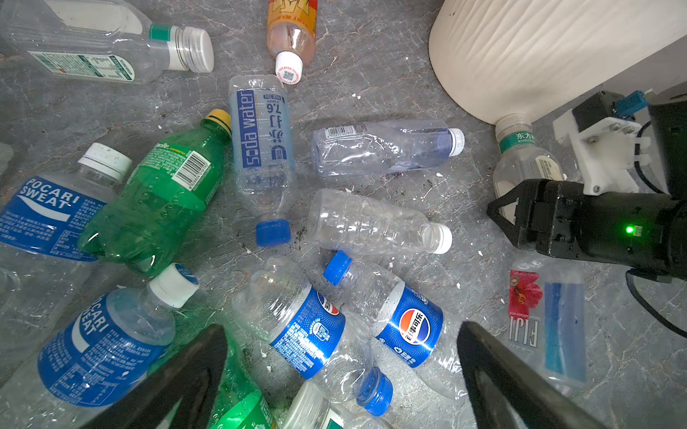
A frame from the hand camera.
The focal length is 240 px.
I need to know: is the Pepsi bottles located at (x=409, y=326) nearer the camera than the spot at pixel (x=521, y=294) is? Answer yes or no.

Yes.

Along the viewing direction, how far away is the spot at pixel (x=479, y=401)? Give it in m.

The camera is 0.081 m from the spot at pixel (x=479, y=401).

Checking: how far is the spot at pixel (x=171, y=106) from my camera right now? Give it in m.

Looks like 0.278 m.

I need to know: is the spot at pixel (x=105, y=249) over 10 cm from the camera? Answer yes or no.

Yes.

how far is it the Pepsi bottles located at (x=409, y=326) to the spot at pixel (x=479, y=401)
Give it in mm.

roughly 131 mm

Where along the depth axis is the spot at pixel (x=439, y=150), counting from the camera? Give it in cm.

Estimated at 27.1 cm.

